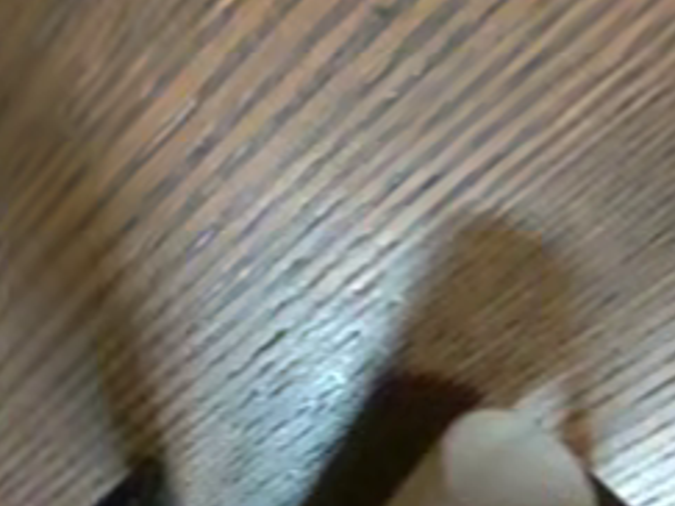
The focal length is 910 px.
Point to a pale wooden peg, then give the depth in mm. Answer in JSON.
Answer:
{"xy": [504, 490], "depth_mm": 76}

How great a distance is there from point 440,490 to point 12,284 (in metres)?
0.041

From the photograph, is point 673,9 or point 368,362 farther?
point 368,362

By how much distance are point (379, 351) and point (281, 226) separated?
0.016m

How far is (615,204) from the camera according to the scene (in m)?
0.071

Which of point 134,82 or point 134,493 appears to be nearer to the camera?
point 134,82

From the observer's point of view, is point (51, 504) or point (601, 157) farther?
point (51, 504)

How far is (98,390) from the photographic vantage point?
0.289ft

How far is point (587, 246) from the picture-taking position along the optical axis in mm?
74

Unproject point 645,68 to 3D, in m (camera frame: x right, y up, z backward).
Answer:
(0.022, 0.013, -0.064)

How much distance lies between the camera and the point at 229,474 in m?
0.095

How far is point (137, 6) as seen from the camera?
64 millimetres

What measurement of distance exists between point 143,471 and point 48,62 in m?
0.045

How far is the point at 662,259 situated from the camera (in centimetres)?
7.4

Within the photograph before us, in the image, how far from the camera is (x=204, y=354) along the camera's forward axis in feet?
0.277

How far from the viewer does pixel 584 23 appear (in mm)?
62

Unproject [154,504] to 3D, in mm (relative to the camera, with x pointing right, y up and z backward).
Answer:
(-18, -25, -91)

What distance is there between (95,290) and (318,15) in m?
0.033
